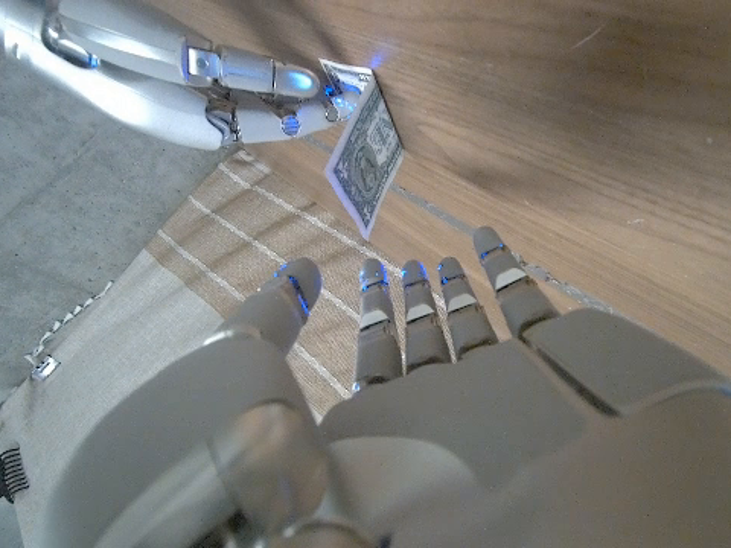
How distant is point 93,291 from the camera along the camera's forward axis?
912mm

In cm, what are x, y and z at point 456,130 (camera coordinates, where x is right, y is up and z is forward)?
(5.9, 8.4, 21.5)

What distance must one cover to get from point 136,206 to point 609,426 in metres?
1.008

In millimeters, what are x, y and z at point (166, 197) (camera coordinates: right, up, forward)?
(-475, 171, 897)

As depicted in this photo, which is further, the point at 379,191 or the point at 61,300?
the point at 61,300

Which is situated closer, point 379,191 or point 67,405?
point 379,191

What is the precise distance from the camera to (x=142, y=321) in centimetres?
81.5

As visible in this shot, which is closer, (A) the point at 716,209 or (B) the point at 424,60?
(A) the point at 716,209

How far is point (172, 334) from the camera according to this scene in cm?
76.4

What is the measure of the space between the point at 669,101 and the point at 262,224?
2.570 feet

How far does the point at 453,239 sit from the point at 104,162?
31.06 inches

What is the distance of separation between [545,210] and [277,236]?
0.656 m

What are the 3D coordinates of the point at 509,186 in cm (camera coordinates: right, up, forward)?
(9.6, 5.3, 21.6)

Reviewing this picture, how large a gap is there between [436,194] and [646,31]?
204mm

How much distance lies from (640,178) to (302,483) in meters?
0.173

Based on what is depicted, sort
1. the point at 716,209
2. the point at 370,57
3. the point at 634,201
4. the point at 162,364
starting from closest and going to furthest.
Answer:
the point at 716,209 < the point at 634,201 < the point at 370,57 < the point at 162,364

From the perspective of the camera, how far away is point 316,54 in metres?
0.283

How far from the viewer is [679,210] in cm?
13.6

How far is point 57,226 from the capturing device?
0.799m

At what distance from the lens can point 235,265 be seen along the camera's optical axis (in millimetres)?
786

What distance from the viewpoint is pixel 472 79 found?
0.575 ft

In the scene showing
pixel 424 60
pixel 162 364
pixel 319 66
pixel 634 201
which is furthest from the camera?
pixel 162 364

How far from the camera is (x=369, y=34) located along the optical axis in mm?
213
